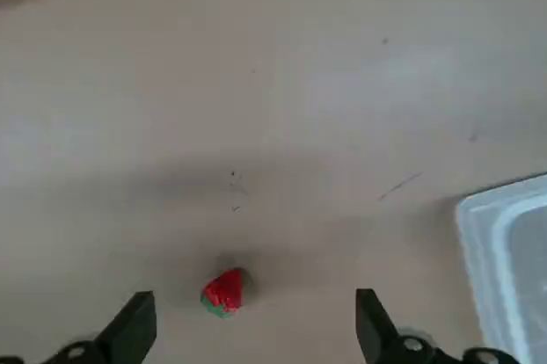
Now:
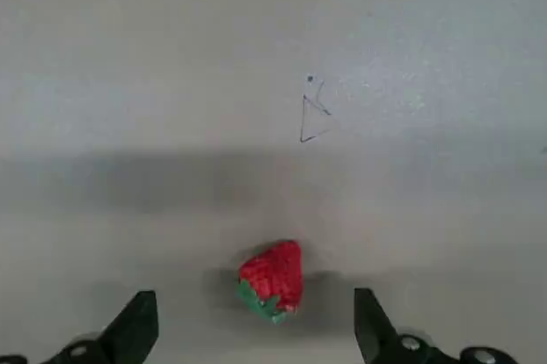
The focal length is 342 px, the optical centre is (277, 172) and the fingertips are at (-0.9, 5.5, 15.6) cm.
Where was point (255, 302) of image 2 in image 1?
[212, 307]
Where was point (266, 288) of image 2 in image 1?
[217, 300]
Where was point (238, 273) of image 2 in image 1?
[201, 291]
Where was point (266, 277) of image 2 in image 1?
[217, 293]
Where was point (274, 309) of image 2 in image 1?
[223, 312]
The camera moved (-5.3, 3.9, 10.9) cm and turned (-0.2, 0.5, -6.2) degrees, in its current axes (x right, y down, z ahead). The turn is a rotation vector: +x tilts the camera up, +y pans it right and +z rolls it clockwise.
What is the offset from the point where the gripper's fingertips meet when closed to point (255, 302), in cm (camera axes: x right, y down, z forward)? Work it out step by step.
Same point in image 1: (212, 307)
Lens distortion: small
Without the rotation = (212, 307) rotated by (0.2, -0.5, 6.2) degrees = (195, 298)
Disparity in x = 195 − 255 = -60 px
Pixels from centre = 195 − 277 = -82 px
Depth = (focal length × move right − pixels from centre × move ahead) ÷ disparity = (342 × (-5.3) − (-82) × 10.9) ÷ (-60) = (-1812.6 − (-893.8)) ÷ (-60) = -918.8 ÷ (-60) = 15.3 cm
Right of the camera = (x − centre x) × depth ÷ focal length = (255 − 277) × 15.3 ÷ 342 = -1.0 cm
Down from the camera = (y − centre y) × depth ÷ focal length = (302 − 172) × 15.3 ÷ 342 = 5.8 cm
From the fingertips = (right, down, depth) − fingertips = (-1.0, 5.8, 15.3) − (-0.9, 5.5, 15.6) = (-0.1, 0.3, -0.3) cm
Would the fingertips close on that exact spot? yes
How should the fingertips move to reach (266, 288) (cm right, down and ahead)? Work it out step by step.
Same point in image 1: (217, 300)
Lens distortion: small
Without the rotation = (217, 300) rotated by (0.2, -0.5, 6.2) degrees = (201, 291)
Disparity in x = 201 − 266 = -65 px
Pixels from centre = 201 − 277 = -76 px
Depth = (focal length × move right − pixels from centre × move ahead) ÷ disparity = (342 × (-5.3) − (-76) × 10.9) ÷ (-65) = (-1812.6 − (-828.4)) ÷ (-65) = -984.2 ÷ (-65) = 15.1 cm
Right of the camera = (x − centre x) × depth ÷ focal length = (266 − 277) × 15.1 ÷ 342 = -0.5 cm
Down from the camera = (y − centre y) × depth ÷ focal length = (288 − 172) × 15.1 ÷ 342 = 5.1 cm
From the fingertips = (right, down, depth) − fingertips = (-0.5, 5.1, 15.1) − (-0.9, 5.5, 15.6) = (0.4, -0.4, -0.5) cm
Would the fingertips close on that exact spot? yes
